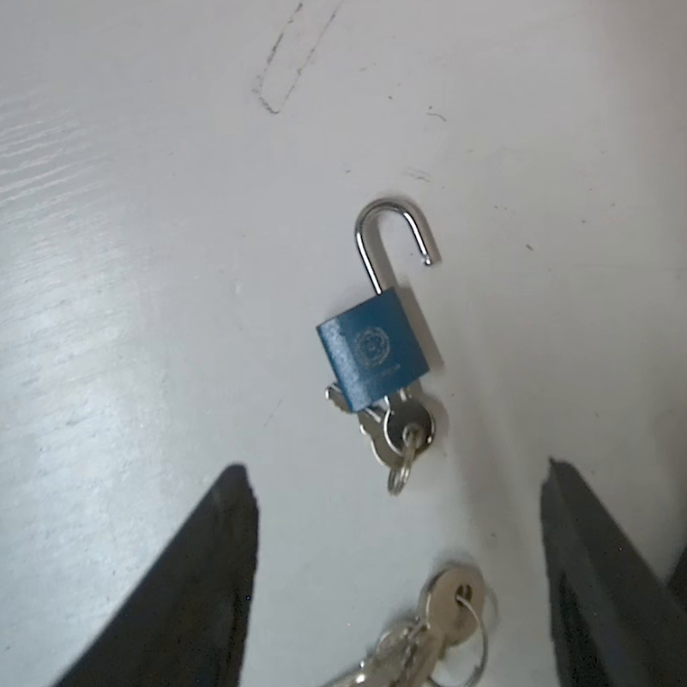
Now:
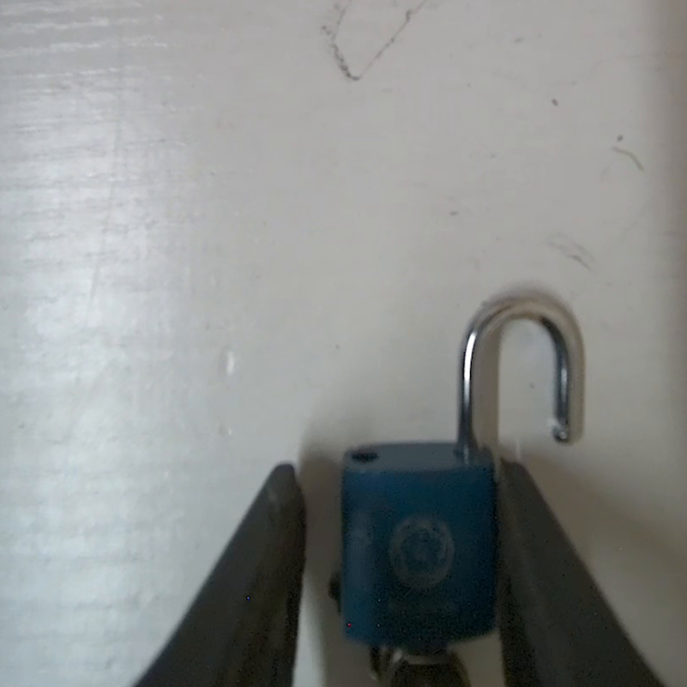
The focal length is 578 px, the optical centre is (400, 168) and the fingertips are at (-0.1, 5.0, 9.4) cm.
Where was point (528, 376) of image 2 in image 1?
[400, 240]
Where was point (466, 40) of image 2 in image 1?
[333, 76]
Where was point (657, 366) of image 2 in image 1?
[476, 223]
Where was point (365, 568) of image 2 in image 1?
[347, 364]
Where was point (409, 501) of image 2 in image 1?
[356, 323]
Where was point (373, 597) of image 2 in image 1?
[357, 378]
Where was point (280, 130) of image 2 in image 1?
[239, 151]
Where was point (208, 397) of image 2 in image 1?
[228, 310]
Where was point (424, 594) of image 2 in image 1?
[382, 366]
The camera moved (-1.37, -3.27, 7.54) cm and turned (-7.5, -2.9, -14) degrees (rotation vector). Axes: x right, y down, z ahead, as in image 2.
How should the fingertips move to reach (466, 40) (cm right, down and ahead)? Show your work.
Same point in image 1: (333, 76)
Lens distortion: small
Without the rotation = (333, 76) rotated by (7.5, 2.9, 14) degrees = (395, -13)
Parallax in x = 395 - 466 = -71 px
Pixels from centre = 395 - 400 = -5 px
Depth = (focal length * move right - pixels from centre * move ahead) / parallax = (578 * (-1.37) - (-5) * 7.54) / (-71) = (-791.86 - (-37.7)) / (-71) = -754.16 / (-71) = 10.6 cm
Right of the camera = (x - centre x) * depth / focal length = (466 - 400) * 10.6 / 578 = 1.2 cm
Down from the camera = (y - centre y) * depth / focal length = (40 - 168) * 10.6 / 578 = -2.3 cm
From the fingertips = (right, down, depth) - fingertips = (1.2, -2.3, 10.6) - (-0.1, 5.0, 9.4) = (1.3, -7.3, 1.2) cm
Between the fingers? no
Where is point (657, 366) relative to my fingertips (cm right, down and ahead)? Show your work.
Same point in image 1: (476, 223)
Lens distortion: small
Without the rotation = (476, 223) rotated by (7.5, 2.9, 14) degrees = (499, 168)
Parallax in y = 168 - 366 = -198 px
Pixels from centre = 168 - 168 = 0 px
Depth = (focal length * move down - pixels from centre * move ahead) / parallax = (578 * (-3.27) - 0 * 7.54) / (-198) = (-1890.06 - 0) / (-198) = -1890.06 / (-198) = 9.5 cm
Right of the camera ~ 4.2 cm
Down from the camera ~ 3.1 cm
From the fingertips = (right, down, depth) - fingertips = (4.2, 3.1, 9.5) - (-0.1, 5.0, 9.4) = (4.3, -1.9, 0.1) cm
Between the fingers? maybe
